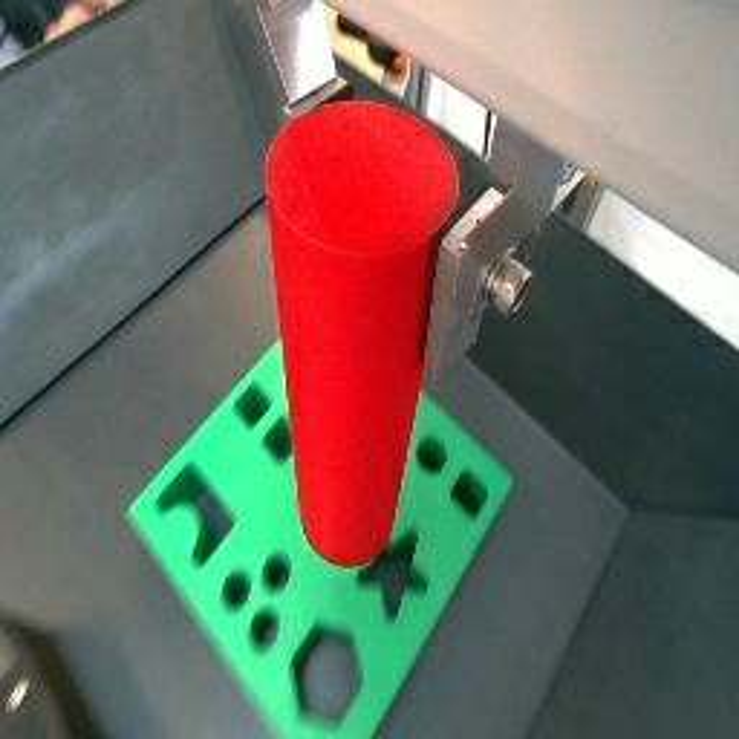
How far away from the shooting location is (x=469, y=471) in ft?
1.269

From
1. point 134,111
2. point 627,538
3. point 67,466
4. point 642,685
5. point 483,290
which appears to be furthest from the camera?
point 134,111

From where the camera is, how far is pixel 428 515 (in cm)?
36.9

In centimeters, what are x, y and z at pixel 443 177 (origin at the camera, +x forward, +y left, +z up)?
(11.8, -2.1, 3.8)

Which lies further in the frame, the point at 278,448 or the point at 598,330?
the point at 278,448

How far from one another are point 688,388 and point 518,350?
0.142 meters

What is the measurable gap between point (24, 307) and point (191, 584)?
11.49 inches

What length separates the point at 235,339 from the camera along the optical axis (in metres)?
0.496

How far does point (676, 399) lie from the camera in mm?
352

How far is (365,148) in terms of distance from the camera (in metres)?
0.124

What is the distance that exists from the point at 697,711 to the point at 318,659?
0.869ft

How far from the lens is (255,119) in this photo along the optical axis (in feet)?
1.877

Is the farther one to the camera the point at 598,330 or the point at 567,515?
the point at 567,515

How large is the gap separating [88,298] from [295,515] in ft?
0.994

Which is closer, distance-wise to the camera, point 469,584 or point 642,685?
point 642,685

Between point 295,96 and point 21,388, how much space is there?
0.457 meters

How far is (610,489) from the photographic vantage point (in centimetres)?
42.9

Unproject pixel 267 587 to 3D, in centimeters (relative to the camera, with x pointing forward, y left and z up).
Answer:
(35.5, 7.4, -12.9)

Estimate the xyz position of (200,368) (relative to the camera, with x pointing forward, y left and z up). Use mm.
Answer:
(481, 171, 1)

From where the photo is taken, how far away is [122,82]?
1.623ft

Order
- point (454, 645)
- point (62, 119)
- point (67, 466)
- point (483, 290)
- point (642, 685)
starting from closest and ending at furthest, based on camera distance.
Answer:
point (483, 290), point (642, 685), point (454, 645), point (67, 466), point (62, 119)

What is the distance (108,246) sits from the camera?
0.490m

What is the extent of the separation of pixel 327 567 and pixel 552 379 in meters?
0.247
